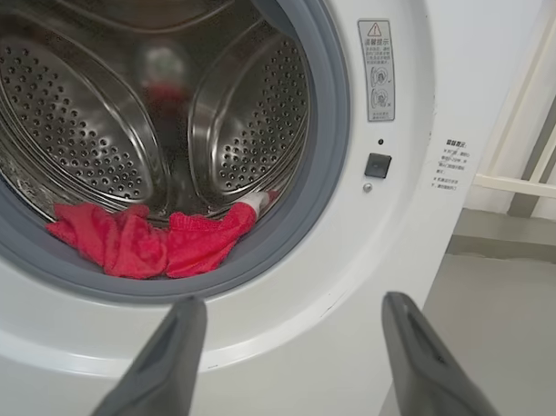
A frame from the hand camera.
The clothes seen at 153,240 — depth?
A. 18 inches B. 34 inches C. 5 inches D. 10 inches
A

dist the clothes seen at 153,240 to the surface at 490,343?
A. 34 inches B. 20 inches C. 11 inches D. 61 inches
A

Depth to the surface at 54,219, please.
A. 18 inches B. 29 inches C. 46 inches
A

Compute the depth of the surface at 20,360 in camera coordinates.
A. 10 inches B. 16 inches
B

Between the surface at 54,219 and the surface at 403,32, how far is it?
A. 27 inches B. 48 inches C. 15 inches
C

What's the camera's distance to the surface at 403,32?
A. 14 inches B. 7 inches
A

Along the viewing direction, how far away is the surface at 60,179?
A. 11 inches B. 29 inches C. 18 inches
B

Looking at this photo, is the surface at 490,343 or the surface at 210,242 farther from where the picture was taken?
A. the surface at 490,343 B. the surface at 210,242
A

